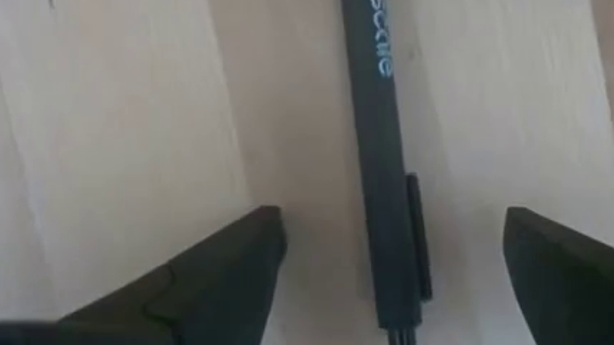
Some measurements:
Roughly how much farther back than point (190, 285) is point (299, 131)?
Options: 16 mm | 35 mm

35 mm

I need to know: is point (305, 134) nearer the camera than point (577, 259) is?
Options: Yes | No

No

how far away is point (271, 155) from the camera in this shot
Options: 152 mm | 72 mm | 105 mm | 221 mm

105 mm

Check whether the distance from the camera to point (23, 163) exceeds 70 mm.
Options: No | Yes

Yes

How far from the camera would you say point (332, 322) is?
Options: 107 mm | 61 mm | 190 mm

107 mm

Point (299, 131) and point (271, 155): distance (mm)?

8 mm.

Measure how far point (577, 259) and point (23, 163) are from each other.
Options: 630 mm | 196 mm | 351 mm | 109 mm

109 mm

